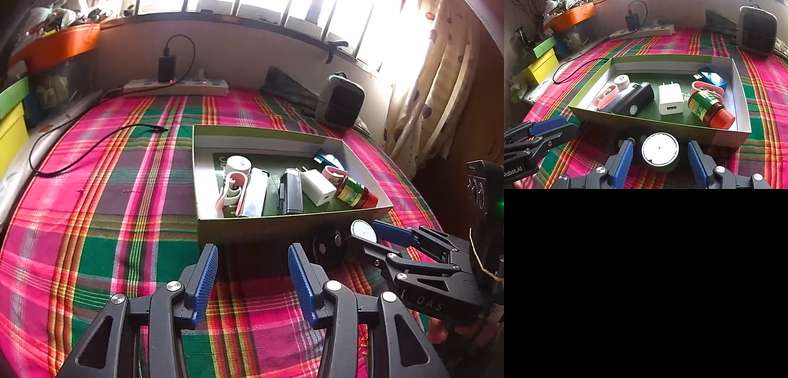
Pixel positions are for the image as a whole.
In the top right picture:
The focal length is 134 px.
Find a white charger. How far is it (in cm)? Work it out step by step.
Pixel: (671, 100)
Edge pixels: (658, 99), (682, 96)
Size in pixels = sqrt((682 - 658)^2 + (99 - 96)^2) = 24 px
True size: about 3.1 cm
Depth = focal length * true size / size in pixels = 134 * 3.1 / 24 = 17.3 cm
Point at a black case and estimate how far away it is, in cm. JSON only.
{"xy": [634, 99], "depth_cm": 17.2}
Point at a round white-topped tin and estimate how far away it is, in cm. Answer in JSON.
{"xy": [660, 151], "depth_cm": 11.6}
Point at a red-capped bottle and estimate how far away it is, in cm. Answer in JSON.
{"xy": [710, 106], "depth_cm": 14.0}
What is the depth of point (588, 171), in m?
0.14
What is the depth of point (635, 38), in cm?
43.8
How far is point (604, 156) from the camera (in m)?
0.15
